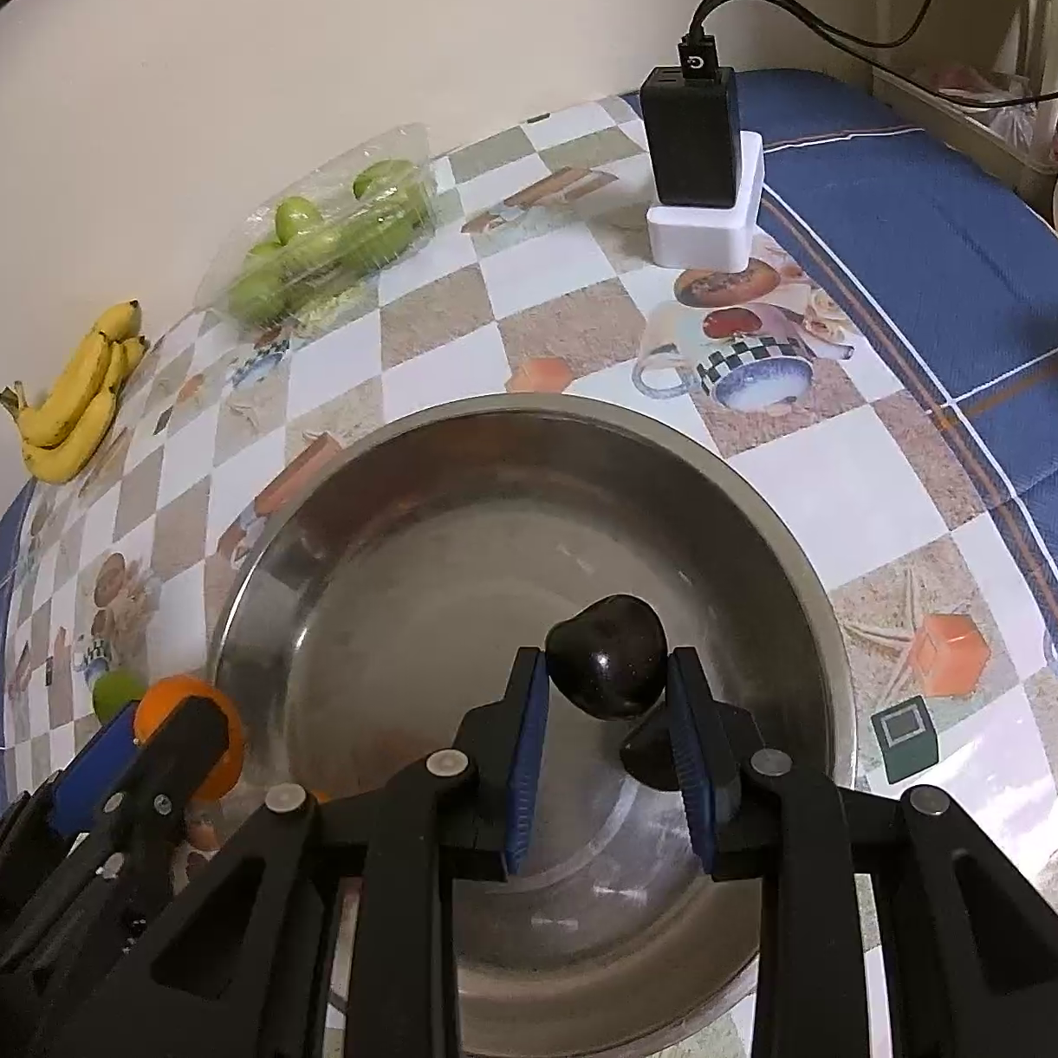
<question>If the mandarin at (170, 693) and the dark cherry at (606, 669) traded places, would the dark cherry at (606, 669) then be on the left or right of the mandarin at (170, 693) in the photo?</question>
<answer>Left</answer>
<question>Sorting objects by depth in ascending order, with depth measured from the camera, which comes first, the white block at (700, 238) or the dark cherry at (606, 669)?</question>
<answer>The dark cherry</answer>
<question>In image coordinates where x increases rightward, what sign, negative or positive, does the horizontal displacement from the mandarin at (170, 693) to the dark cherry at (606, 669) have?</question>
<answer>Positive</answer>
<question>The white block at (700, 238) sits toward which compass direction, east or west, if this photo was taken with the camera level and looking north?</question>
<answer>East</answer>
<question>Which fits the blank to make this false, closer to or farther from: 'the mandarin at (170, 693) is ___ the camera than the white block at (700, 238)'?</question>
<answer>Farther from</answer>
